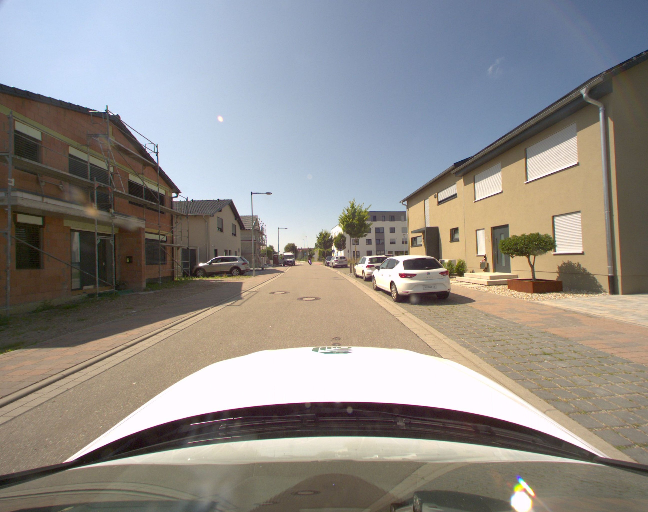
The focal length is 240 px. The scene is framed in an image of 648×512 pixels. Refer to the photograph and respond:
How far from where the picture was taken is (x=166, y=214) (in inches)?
589

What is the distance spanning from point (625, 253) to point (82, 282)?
1822 centimetres

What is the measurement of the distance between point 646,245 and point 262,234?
145ft

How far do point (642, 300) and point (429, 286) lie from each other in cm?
502

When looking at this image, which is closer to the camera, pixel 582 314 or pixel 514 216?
pixel 582 314

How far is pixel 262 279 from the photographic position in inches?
625

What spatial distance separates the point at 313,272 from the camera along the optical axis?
22910 mm

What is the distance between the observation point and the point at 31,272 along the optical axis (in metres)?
7.66

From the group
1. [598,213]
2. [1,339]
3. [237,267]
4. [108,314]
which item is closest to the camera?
[1,339]

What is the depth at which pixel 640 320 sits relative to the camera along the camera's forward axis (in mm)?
4620

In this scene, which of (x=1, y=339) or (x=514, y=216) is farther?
(x=514, y=216)

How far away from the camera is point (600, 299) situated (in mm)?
6455

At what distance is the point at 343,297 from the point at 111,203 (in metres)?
9.67

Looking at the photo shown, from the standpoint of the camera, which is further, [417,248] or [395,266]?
[417,248]

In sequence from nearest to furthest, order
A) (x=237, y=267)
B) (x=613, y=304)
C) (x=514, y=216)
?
(x=613, y=304), (x=514, y=216), (x=237, y=267)

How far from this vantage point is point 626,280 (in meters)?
6.92

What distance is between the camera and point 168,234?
1340 cm

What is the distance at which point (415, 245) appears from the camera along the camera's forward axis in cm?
2110

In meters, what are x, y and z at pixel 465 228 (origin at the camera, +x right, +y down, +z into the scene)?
(7.83, -1.49, 13.87)

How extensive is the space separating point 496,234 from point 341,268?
62.4 ft

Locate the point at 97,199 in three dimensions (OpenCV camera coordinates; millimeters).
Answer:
(-9735, -2296, 10218)

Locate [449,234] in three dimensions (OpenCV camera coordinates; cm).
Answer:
(775, -126, 1549)

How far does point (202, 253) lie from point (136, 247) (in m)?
10.3
